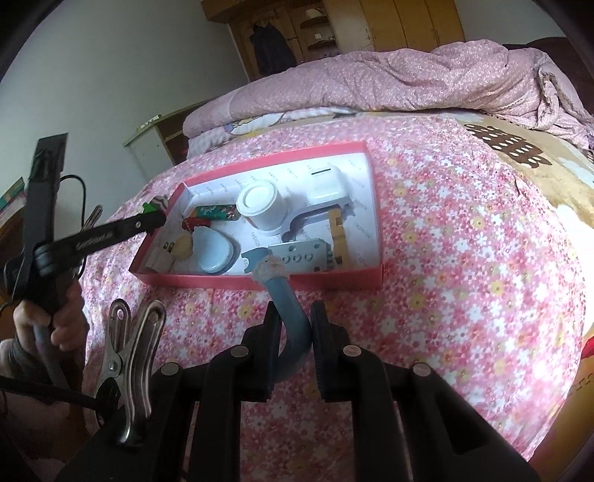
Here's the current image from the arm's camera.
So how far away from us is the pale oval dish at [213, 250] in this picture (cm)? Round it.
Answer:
23 cm.
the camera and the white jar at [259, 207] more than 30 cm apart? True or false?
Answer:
False.
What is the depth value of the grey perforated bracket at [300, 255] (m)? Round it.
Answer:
0.20 m.
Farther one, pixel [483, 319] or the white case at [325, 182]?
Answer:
The white case at [325, 182].
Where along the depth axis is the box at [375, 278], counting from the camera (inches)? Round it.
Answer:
6 in.
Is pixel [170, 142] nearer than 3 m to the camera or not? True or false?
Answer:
True.
